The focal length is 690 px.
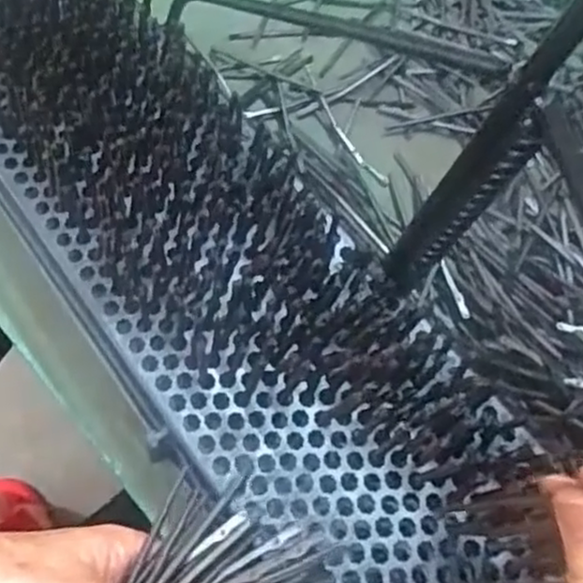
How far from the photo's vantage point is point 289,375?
0.35 m

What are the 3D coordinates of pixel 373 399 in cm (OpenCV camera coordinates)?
(3.8, 5.1, 35.2)

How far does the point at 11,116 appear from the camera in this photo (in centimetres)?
37.3

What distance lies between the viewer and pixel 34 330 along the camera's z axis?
0.42m

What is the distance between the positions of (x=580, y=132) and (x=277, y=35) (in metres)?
0.24

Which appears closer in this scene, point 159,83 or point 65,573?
point 65,573

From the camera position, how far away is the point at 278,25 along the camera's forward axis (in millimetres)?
541

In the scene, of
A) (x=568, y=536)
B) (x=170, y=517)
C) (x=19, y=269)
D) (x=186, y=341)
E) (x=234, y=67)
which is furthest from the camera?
(x=234, y=67)

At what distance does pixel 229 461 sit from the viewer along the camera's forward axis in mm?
330

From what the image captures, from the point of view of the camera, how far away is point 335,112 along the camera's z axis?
525 mm

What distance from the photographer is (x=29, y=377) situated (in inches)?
42.01

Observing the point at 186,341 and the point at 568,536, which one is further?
the point at 186,341

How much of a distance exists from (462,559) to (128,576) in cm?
14.6

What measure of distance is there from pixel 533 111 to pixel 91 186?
230 millimetres

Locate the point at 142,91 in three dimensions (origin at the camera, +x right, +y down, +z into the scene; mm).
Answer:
(-82, -111, 364)

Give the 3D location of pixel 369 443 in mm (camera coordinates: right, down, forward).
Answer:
(35, 70, 345)

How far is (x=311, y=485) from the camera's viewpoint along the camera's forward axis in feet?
1.10

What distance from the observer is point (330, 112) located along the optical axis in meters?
0.52

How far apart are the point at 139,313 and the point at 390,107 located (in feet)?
0.93

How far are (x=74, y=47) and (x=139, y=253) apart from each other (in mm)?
123

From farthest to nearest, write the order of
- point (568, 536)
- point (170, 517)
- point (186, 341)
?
point (186, 341)
point (170, 517)
point (568, 536)

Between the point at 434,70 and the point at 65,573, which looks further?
the point at 434,70

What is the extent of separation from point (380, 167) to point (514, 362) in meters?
0.17
